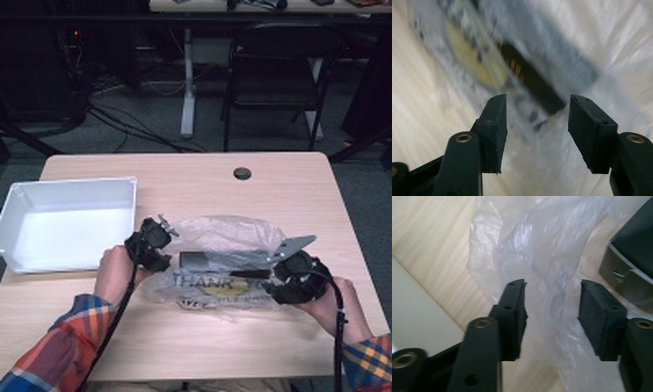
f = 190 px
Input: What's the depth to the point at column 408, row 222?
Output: 7.8 in
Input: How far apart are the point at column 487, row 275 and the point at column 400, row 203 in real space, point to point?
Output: 5.1 in
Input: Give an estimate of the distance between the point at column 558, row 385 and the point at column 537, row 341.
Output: 1.4 in
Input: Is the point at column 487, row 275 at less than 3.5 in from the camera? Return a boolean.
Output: false
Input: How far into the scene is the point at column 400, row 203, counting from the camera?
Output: 8.0 in
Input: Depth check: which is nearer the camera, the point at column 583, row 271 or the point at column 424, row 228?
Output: the point at column 583, row 271
